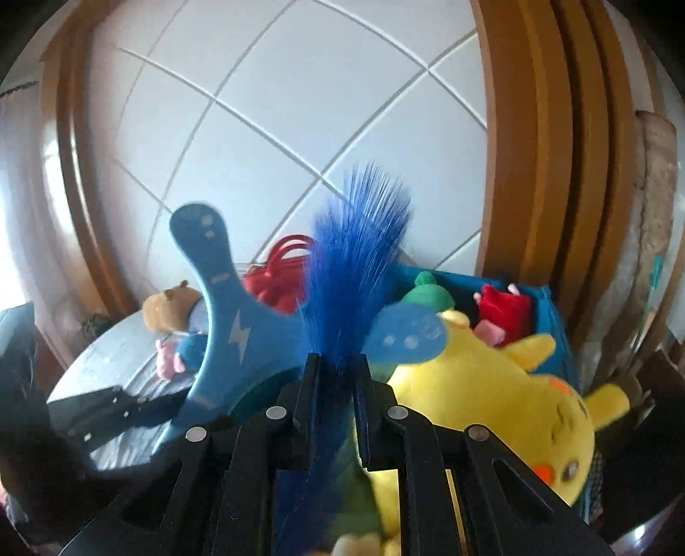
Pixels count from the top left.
- the spot at <225, 164> distance from lens (meters): 0.672
- the spot at <478, 91> minus the spot at <348, 323> depth (meters): 0.326
- spatial distance the spot at <432, 213> to the spot at <225, 164> (meters): 0.617
- depth reading for the spot at <432, 213> (meters): 0.661
- direct distance the spot at <348, 323>–the spot at <478, 91> (meters): 0.708
